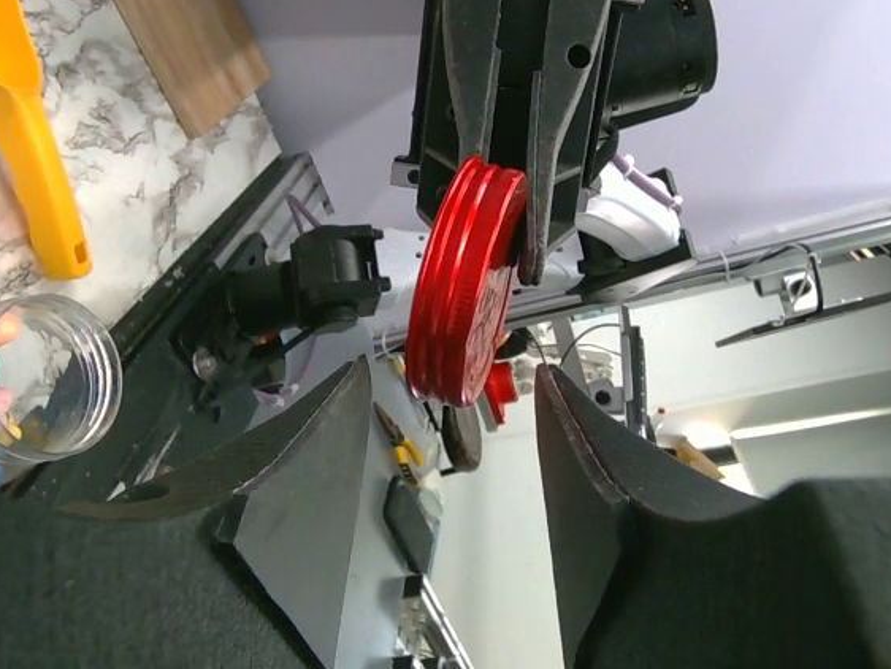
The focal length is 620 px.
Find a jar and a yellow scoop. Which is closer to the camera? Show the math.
Jar: pixel (42, 390), depth ~ 24.3 cm
Yellow scoop: pixel (3, 67), depth ~ 34.0 cm
Compare the depths: 24.3 < 34.0
Answer: jar
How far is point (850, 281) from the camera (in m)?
3.57
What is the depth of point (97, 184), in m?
0.45
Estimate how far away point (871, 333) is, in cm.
321.3
